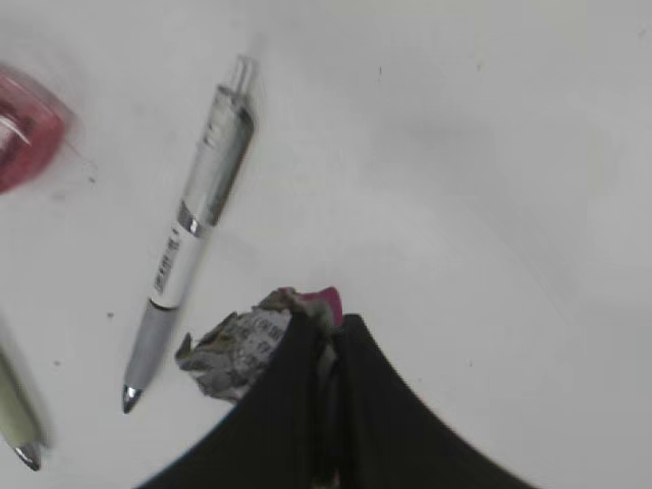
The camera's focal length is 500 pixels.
Please tell me the depth of the point at 411,105 as seen from the camera. Answer in a sentence.
Answer: The distance from the camera to the point at 411,105 is 176 millimeters.
Please compute the straight-line distance between the point at 329,143 and the point at 290,151. Answer in a sentence.
Answer: The real-world distance between the point at 329,143 and the point at 290,151 is approximately 14 millimeters.
Range to the point at 618,251? Answer in a sentence.
Answer: The camera depth at the point at 618,251 is 199 millimeters.
Looking at this photo, what's the depth of the point at 290,151? Answer in a sentence.
Answer: The point at 290,151 lies at roughly 182 millimeters from the camera.
How much distance separates the camera from the point at 211,260? Answer in a sentence.
Answer: In camera coordinates, the point at 211,260 has a depth of 197 millimeters.
